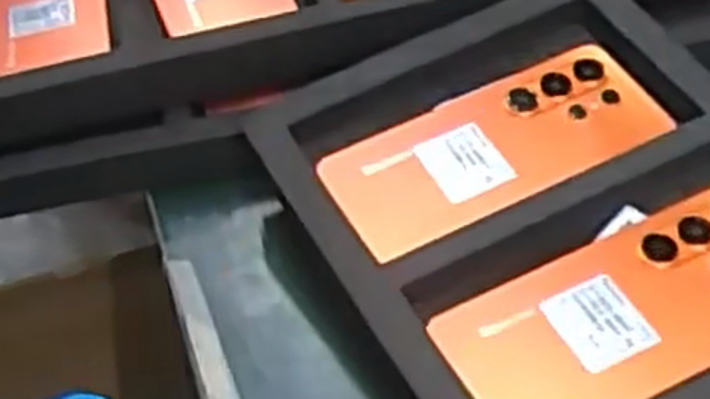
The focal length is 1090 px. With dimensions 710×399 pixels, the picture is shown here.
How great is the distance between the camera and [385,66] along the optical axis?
1.911ft

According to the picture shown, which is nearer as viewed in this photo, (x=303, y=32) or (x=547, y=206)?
(x=547, y=206)

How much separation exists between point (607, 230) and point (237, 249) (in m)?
0.185

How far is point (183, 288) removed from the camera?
1.829 ft

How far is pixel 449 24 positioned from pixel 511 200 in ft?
0.401

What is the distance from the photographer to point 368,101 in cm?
57.2

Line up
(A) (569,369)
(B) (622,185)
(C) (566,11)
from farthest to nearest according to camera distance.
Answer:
(C) (566,11) > (B) (622,185) > (A) (569,369)

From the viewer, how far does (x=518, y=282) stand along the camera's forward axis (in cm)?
50.1

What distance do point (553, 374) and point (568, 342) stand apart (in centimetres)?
1.9

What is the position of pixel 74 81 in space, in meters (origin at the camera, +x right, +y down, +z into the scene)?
(-0.155, -0.065, 0.588)

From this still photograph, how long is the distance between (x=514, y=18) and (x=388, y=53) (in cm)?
7.3

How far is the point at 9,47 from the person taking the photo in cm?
63.3

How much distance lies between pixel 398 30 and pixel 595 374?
0.224m

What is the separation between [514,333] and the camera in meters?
0.486

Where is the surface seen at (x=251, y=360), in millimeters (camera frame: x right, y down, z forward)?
(-50, 78, 524)

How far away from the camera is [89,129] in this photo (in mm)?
604

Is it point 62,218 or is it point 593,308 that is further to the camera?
point 62,218

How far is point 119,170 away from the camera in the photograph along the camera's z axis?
59.8cm

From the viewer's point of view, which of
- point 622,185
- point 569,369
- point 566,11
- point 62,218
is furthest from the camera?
point 62,218

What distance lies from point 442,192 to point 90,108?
8.13 inches

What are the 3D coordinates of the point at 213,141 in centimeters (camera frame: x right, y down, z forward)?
(-7.7, -3.2, 59.0)

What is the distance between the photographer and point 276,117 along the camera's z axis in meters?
0.559

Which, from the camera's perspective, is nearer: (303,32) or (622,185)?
(622,185)
